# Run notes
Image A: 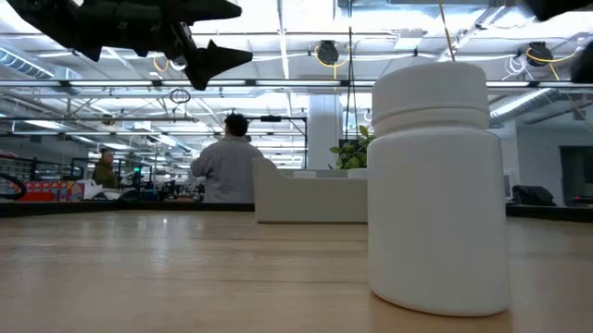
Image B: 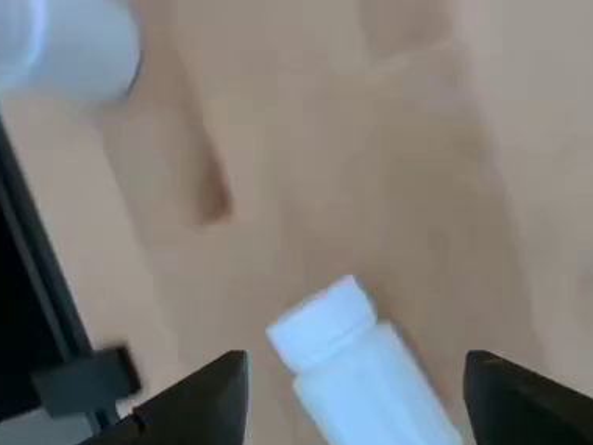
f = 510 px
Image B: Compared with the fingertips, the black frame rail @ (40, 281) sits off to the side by 13 centimeters left.
